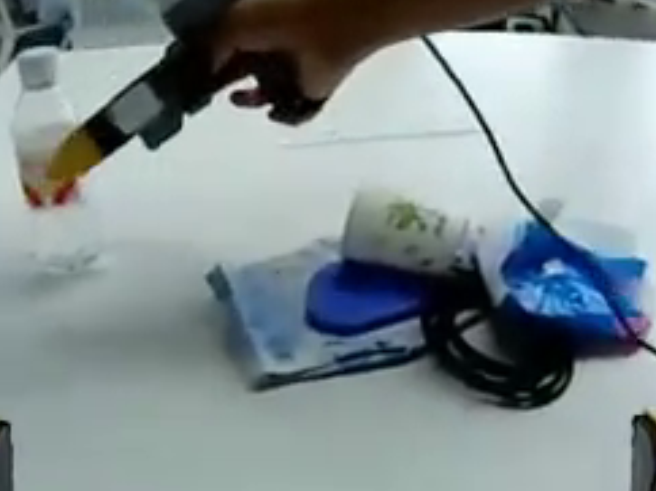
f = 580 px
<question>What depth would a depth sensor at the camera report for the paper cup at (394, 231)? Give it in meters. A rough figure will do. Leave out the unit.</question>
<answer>0.40</answer>
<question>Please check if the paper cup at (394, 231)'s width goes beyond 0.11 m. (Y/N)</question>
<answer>N</answer>
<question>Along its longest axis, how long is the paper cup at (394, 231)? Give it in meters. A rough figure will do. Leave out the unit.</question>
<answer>0.09</answer>
